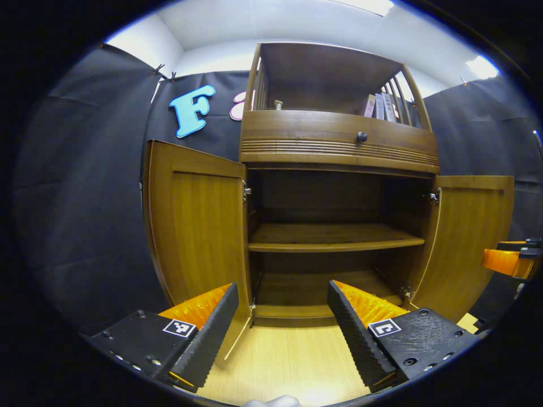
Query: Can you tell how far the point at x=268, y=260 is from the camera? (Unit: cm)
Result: I'd say 73.4cm.
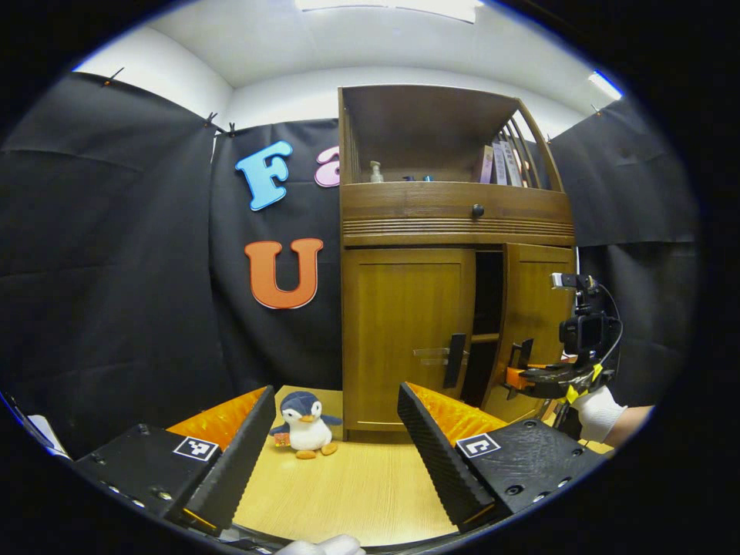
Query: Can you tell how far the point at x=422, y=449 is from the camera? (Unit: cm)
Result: I'd say 9.4cm.
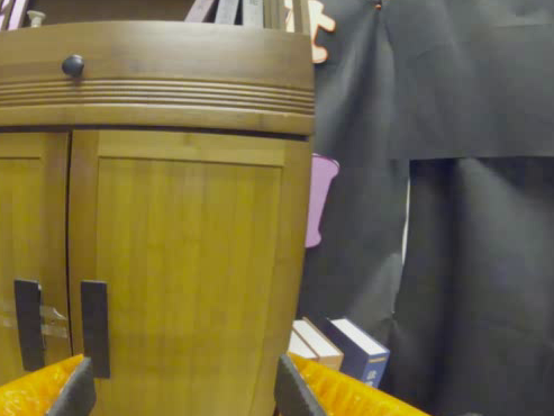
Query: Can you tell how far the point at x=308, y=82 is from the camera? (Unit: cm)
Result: I'd say 42.2cm.
